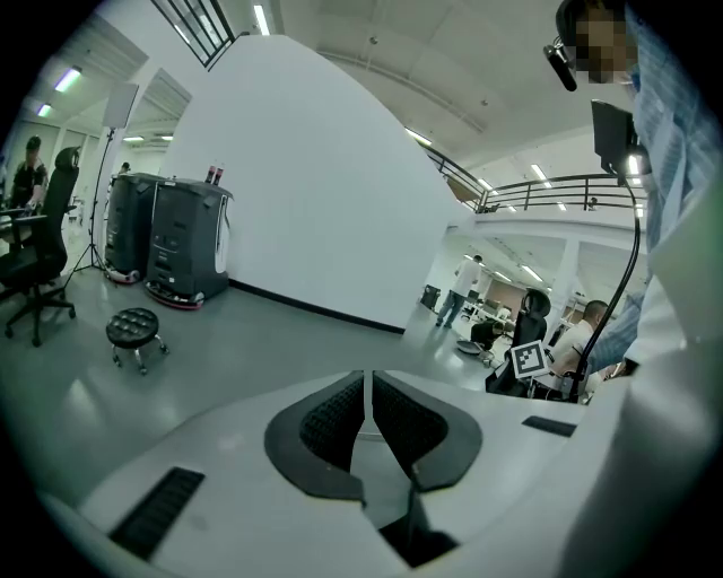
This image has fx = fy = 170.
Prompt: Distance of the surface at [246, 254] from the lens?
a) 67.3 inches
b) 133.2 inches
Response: a

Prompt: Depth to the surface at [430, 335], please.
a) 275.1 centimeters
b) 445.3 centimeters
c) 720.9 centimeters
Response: a

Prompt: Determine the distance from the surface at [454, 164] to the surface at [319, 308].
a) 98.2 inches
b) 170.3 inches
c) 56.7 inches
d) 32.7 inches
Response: b

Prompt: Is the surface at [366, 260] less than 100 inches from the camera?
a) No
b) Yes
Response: b

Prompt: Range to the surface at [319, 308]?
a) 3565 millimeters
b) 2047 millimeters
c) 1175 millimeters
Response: b

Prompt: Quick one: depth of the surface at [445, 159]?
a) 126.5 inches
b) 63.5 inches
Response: a

